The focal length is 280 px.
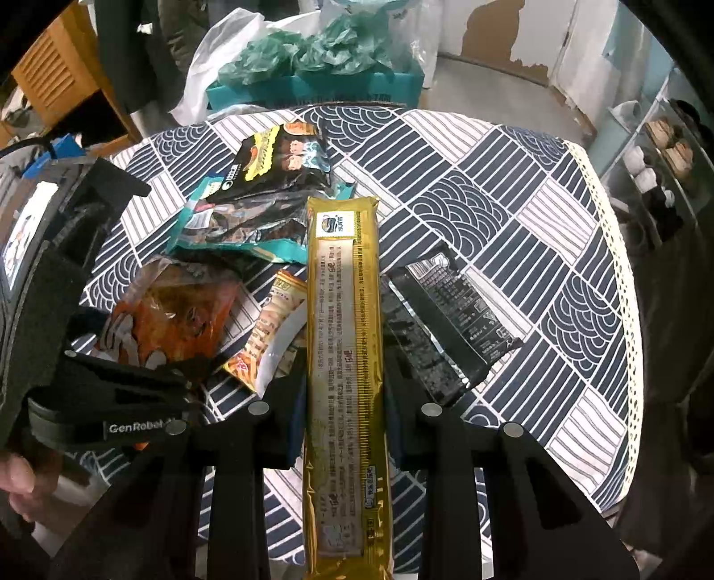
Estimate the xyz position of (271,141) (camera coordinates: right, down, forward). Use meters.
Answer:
(-0.062, -0.124, 0.203)

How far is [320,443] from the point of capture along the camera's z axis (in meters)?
0.081

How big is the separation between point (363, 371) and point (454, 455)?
45 millimetres

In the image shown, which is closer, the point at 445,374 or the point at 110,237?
the point at 445,374

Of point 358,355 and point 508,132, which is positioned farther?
point 508,132

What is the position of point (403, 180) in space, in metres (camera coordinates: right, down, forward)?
(0.051, -0.096, 0.226)

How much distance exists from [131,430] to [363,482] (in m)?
0.092

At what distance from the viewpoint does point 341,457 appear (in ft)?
0.257

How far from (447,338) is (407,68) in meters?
0.385

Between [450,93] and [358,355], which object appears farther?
[450,93]

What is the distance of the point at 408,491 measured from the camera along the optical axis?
0.134 m

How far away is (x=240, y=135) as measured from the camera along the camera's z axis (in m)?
0.245

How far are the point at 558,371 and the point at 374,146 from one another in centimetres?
25.1

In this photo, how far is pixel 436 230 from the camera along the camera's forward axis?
0.212 metres

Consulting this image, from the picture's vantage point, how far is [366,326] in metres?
0.099

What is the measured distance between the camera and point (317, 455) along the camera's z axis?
0.079 metres

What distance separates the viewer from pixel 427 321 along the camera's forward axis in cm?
16.1

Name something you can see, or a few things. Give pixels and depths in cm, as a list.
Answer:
- tablecloth (491, 188): 21.9 cm
- long gold packet (344, 357): 9.4 cm
